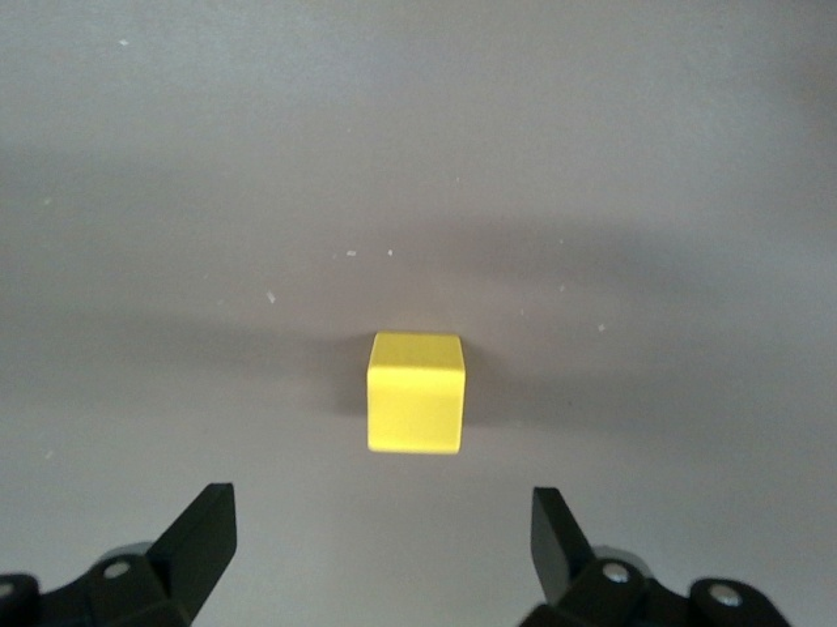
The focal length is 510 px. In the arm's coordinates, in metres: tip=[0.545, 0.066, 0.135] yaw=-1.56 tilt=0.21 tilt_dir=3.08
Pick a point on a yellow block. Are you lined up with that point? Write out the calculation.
Yellow block: pixel (416, 369)
Spot straight below the gripper: (401, 367)
Error right in the picture ≈ 0.008 m
Error up in the picture ≈ 0.000 m
Picture right, in the arm's axes = (cos(yaw), sin(yaw)) = (cos(-1.56), sin(-1.56)) = (0.011, -1.000)
Picture up, in the arm's axes = (-sin(yaw), cos(yaw)) = (1.000, 0.011)
Move = error right × picture right + error up × picture up = 0.008 × (0.011, -1.000) + 0.000 × (1.000, 0.011) = (0.000, -0.008) m
Goal = tip + move = (0.545, 0.066) + (0.000, -0.008) = (0.545, 0.058) m
Distance to move = √(0.000² + (-0.008)²) = 0.008 m
Lined up (within 0.02 m)? 0.008 < 0.02, so yes
